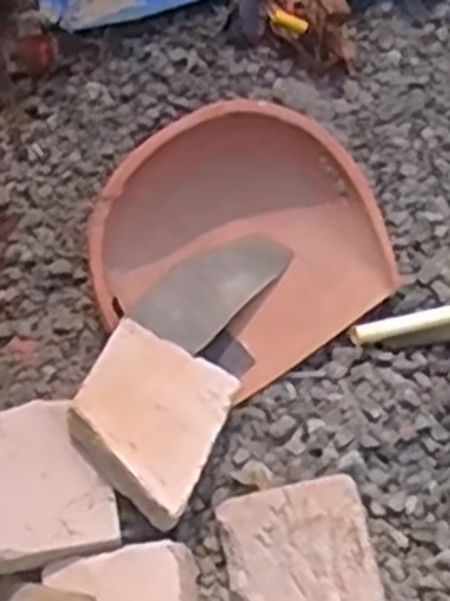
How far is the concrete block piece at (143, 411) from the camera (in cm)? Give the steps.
Edge pixels: (232, 374), (152, 524)
True size ~ 23.6 cm
Size in the image = sqrt((232 - 152)**2 + (524 - 374)**2) = 170 px
Focal length ~ 960 px
Distance = focal length * true size / size in the image = 960 * 23.6 / 170 = 133.3 cm
